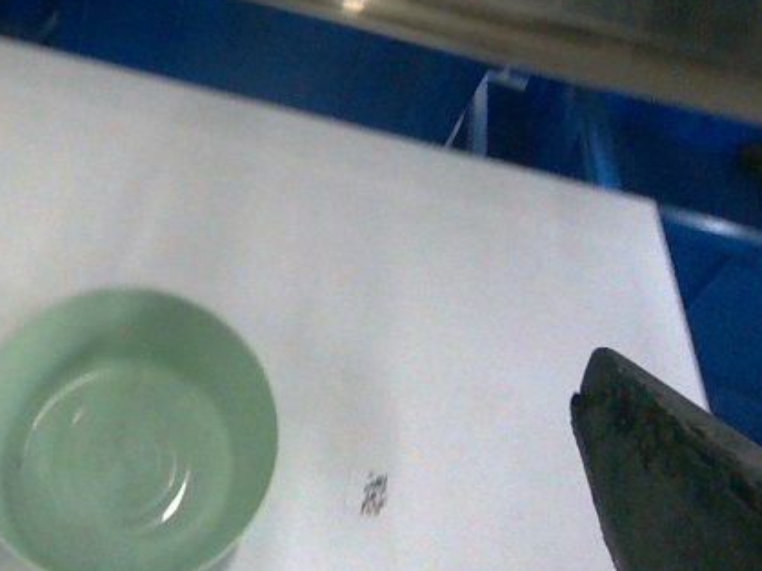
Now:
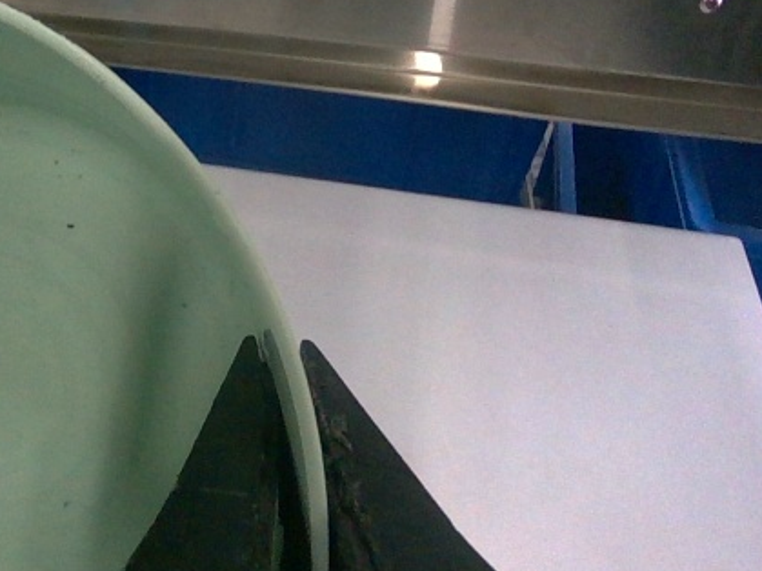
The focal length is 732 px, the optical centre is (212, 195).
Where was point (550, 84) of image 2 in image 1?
[496, 25]
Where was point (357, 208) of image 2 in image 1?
[285, 138]
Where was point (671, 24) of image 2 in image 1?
out of view
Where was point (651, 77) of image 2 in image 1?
[595, 28]
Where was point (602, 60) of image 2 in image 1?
[551, 5]
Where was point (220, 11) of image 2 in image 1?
out of view
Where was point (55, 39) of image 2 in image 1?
moved
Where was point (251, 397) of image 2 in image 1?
on the gripper
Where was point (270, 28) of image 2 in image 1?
out of view
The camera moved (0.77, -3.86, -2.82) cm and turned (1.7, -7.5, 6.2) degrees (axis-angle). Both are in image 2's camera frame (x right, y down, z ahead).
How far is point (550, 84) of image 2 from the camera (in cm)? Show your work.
Match in image 1: (496, 25)
Lens distortion: small
Without the rotation = (496, 25) rotated by (-1.7, 7.5, -6.2) degrees = (589, 2)
Shift in y = 2 - 84 = -82 px
Pixels from centre = 2 - 195 = -193 px
Depth = (focal length × move down - pixels from centre × move ahead) / shift = (732 × (-3.86) - (-193) × (-2.82)) / (-82) = (-2825.52 - 544.26) / (-82) = -3369.78 / (-82) = 41.1 cm
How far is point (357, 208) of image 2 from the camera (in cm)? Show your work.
Match in image 1: (285, 138)
Lens distortion: small
Without the rotation = (285, 138) rotated by (-1.7, 7.5, -6.2) degrees = (378, 146)
Shift in y = 146 - 208 = -62 px
Pixels from centre = 146 - 195 = -49 px
Depth = (focal length × move down - pixels from centre × move ahead) / shift = (732 × (-3.86) - (-49) × (-2.82)) / (-62) = (-2825.52 - 138.18) / (-62) = -2963.7 / (-62) = 47.8 cm
